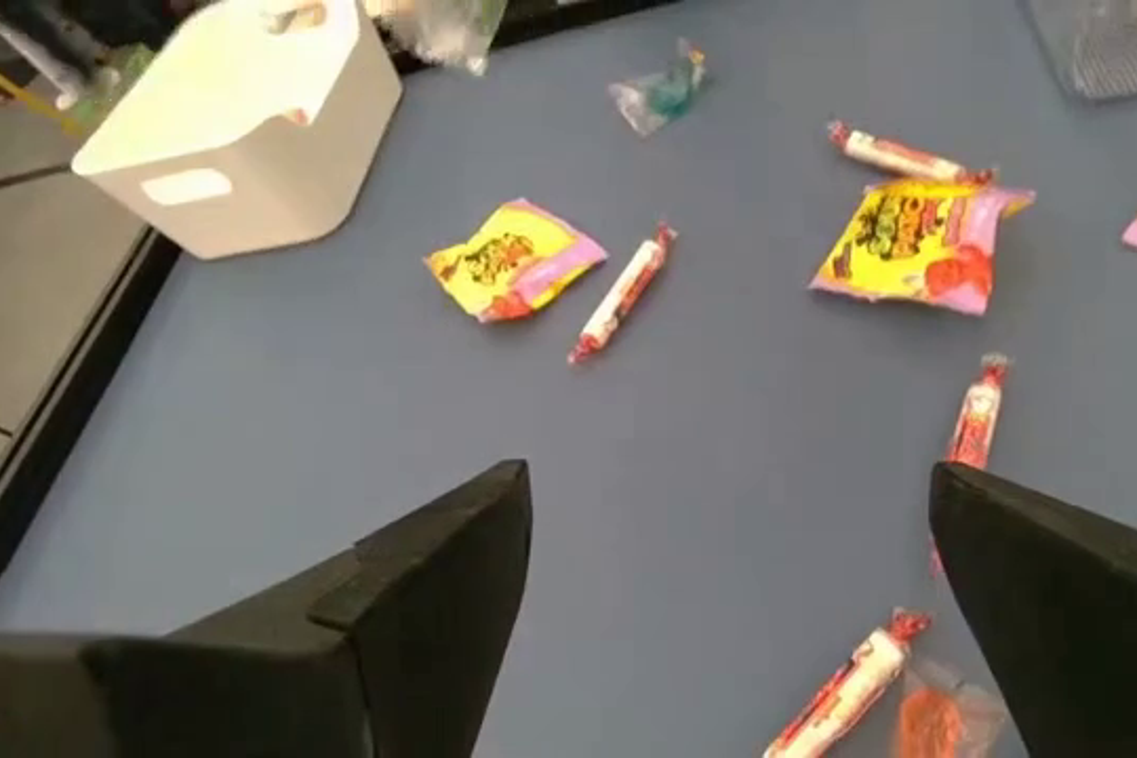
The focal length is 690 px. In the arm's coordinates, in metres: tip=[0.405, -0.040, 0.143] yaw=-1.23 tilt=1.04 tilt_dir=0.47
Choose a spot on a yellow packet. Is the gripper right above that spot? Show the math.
Yellow packet: pixel (502, 272)
Spot straight below the gripper: (805, 710)
Offset right in the image ~ -0.130 m
Offset up in the image ~ 0.219 m
Image right, in the arm's axes = (cos(yaw), sin(yaw)) = (cos(-1.23), sin(-1.23)) = (0.334, -0.942)
Image up, in the arm's axes = (-sin(yaw), cos(yaw)) = (0.942, 0.334)
Move = offset right * image right + offset up * image up = -0.130 * (0.334, -0.942) + 0.219 * (0.942, 0.334) = (0.163, 0.196) m
Goal = tip + move = (0.405, -0.040) + (0.163, 0.196) = (0.568, 0.156) m
Length of the move = sqrt(0.163**2 + 0.196**2) = 0.255 m
Lined up (within 0.02 m)? 0.255 >= 0.02, so no
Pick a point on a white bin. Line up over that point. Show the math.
White bin: pixel (230, 150)
Spot straight below the gripper: (805, 710)
Offset right in the image ~ -0.277 m
Offset up in the image ~ 0.287 m
Image right, in the arm's axes = (cos(yaw), sin(yaw)) = (cos(-1.23), sin(-1.23)) = (0.334, -0.942)
Image up, in the arm's axes = (-sin(yaw), cos(yaw)) = (0.942, 0.334)
Move = offset right * image right + offset up * image up = -0.277 * (0.334, -0.942) + 0.287 * (0.942, 0.334) = (0.178, 0.357) m
Goal = tip + move = (0.405, -0.040) + (0.178, 0.357) = (0.583, 0.317) m
Length of the move = sqrt(0.178**2 + 0.357**2) = 0.399 m
Lined up to begin with (within 0.02 m)? 0.399 >= 0.02, so no
